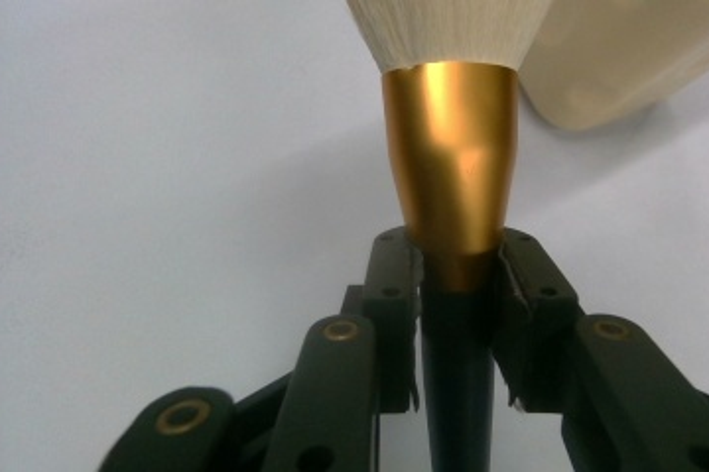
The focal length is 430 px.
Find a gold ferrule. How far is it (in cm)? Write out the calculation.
Position in the image: (448, 99)
Opposite edges: (450, 61), (450, 290)
Size in pixels = 290 - 61 = 229 px
True size ≈ 3.8 cm
Distance = focal length * true size / size in pixels = 430 * 3.8 / 229 = 7.1 cm
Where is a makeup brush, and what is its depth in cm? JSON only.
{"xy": [448, 44], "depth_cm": 6.5}
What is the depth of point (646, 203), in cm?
19.9
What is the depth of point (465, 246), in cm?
7.5
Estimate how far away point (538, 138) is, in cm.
19.6
